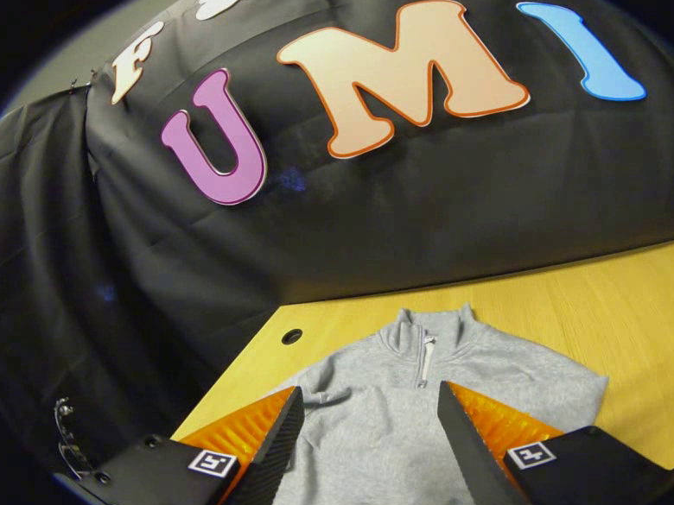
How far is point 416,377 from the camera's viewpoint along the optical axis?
0.335 meters

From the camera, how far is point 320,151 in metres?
0.477

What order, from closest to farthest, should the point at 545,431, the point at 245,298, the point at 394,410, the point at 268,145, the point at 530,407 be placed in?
the point at 545,431
the point at 530,407
the point at 394,410
the point at 268,145
the point at 245,298

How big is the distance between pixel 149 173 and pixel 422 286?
2.457 ft

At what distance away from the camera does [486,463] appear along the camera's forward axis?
0.057 m

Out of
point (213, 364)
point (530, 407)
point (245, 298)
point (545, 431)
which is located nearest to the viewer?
point (545, 431)

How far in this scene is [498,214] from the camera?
422mm

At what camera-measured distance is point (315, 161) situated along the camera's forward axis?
0.491 m

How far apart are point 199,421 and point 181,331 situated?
438 millimetres

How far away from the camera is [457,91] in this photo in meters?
0.351

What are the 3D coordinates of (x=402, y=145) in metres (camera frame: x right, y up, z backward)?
(0.105, 0.209, -0.431)

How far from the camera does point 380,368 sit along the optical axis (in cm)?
38.1

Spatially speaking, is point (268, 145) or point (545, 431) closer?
point (545, 431)

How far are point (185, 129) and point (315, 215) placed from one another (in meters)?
0.383

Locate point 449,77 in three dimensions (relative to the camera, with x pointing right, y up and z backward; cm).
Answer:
(17.1, 33.5, -34.2)

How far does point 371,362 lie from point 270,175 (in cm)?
43.5

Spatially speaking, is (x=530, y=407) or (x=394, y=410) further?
(x=394, y=410)

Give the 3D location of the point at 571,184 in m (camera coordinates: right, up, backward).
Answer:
(0.394, 0.147, -0.335)

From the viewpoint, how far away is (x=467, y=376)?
293mm

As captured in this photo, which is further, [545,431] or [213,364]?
[213,364]

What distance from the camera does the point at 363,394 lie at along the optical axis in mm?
344

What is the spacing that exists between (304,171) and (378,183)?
143 mm

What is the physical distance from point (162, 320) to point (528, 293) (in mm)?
995
